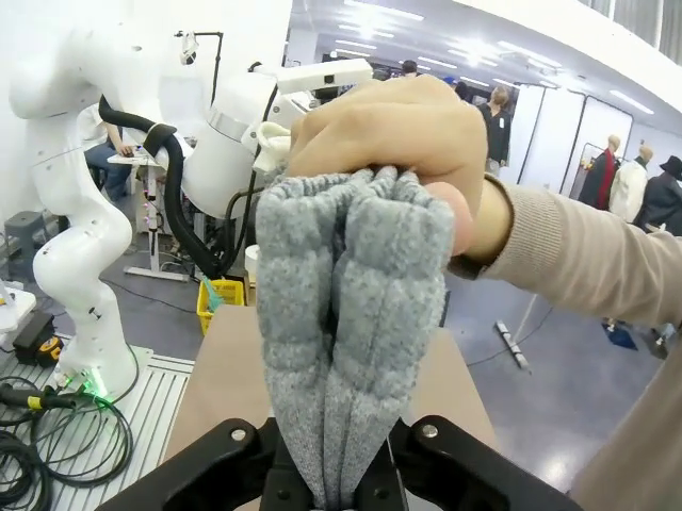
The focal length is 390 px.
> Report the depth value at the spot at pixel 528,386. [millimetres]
approximately 2055 millimetres
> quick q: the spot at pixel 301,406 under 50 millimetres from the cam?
no
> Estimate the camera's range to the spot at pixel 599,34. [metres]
approximately 3.133 metres
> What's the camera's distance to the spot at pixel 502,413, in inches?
approximately 72.9 inches
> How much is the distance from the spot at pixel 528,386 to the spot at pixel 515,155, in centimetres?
approximately 460.3 centimetres
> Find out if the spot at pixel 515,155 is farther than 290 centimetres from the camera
yes
